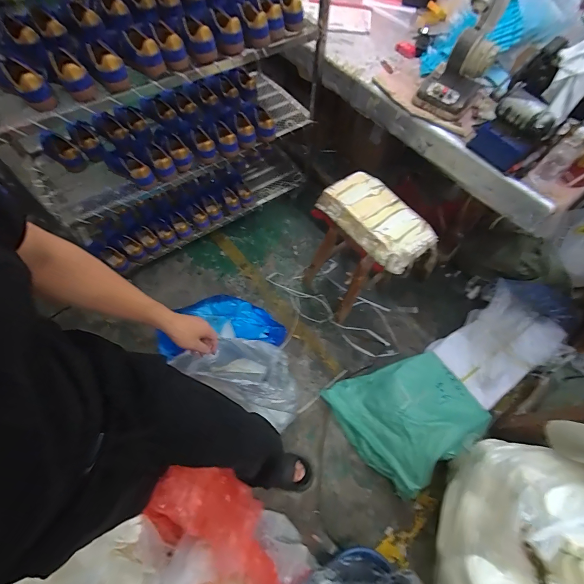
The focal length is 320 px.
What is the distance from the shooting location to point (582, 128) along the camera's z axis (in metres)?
0.940

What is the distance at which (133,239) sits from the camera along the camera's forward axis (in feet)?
4.988

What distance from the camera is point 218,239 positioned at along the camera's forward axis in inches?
69.50

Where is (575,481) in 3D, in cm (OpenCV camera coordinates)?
(72.9, 48.8, 82.7)

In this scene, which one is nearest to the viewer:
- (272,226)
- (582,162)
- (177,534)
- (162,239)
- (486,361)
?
(582,162)

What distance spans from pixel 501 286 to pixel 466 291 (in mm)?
286

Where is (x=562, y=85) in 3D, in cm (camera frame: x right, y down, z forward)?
(78.2, -59.6, 92.9)

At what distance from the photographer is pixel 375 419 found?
49.45 inches

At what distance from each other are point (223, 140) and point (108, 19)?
50.3 cm

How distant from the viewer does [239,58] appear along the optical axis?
1.086 meters

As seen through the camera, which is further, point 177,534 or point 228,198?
point 228,198

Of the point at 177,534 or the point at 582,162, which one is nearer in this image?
the point at 582,162

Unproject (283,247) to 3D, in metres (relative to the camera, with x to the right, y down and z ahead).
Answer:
(-0.050, -0.246, 1.788)

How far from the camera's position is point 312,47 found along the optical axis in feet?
4.462

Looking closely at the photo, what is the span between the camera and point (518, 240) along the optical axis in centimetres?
140.1

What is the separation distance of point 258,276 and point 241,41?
0.973 meters

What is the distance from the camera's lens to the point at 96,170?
1.330 m

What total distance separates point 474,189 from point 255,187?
111.3 cm

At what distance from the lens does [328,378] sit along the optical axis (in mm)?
1439

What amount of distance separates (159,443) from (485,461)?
0.983 metres

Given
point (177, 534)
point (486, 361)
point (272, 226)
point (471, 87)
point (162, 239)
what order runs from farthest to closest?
point (272, 226), point (162, 239), point (486, 361), point (471, 87), point (177, 534)

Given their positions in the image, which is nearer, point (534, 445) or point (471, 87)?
point (534, 445)

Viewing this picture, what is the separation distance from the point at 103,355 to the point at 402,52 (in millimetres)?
1647
